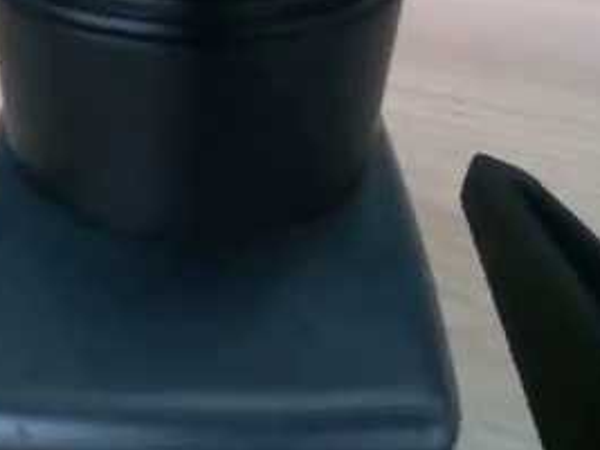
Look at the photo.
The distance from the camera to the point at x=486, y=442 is 16.6 cm.
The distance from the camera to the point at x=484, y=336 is 18.8 cm.
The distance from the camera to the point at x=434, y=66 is 28.5 cm.
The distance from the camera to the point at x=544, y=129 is 25.9 cm.
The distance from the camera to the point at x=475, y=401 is 17.3 cm.
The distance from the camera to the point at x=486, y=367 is 18.1 cm.
